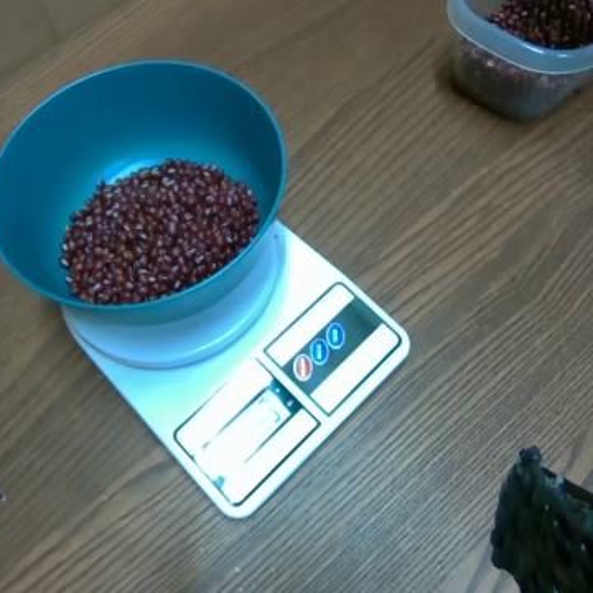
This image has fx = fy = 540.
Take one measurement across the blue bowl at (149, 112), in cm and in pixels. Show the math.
Actual size ~ 16.2 cm
Edge pixels: (0, 154), (272, 222)
Size in the image = sqrt((272 - 0)**2 + (222 - 154)**2) = 280 px
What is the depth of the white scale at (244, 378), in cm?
34.0
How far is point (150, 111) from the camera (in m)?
0.351
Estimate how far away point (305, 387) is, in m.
0.319
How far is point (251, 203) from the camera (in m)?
0.339
